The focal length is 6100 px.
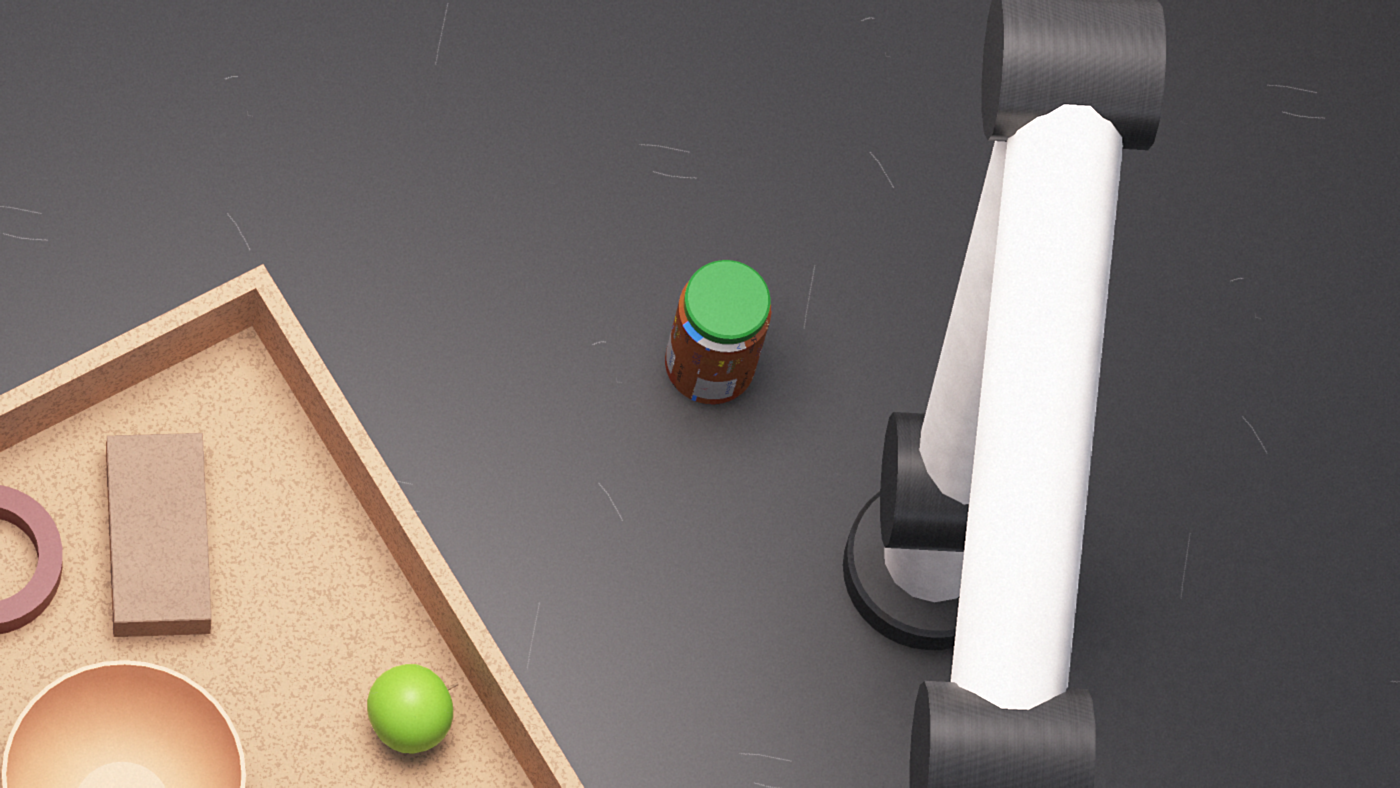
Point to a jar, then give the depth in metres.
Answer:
[718, 332], 4.520 metres

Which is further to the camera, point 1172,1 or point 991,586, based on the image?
point 1172,1

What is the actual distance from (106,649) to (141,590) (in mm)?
53

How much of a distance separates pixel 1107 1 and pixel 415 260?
2.714 feet

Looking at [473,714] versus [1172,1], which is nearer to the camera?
[473,714]

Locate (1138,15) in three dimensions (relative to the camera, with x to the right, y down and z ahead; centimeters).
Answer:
(28.7, -24.7, 399.1)

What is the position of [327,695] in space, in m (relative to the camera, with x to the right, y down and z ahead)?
(-0.275, 0.223, 4.509)

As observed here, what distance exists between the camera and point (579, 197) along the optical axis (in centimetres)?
469.1

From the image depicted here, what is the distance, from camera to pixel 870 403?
4651 millimetres

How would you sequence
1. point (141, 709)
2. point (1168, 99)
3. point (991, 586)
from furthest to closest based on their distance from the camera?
1. point (1168, 99)
2. point (141, 709)
3. point (991, 586)

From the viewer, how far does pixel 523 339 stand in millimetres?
4640

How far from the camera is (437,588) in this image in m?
4.481

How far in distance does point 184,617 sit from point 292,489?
0.475ft

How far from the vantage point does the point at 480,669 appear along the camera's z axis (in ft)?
14.693

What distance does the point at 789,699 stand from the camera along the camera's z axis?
4550 mm

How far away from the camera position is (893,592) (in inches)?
179.32

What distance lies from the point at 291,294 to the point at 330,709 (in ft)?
1.103

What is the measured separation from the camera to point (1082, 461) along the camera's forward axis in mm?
3959
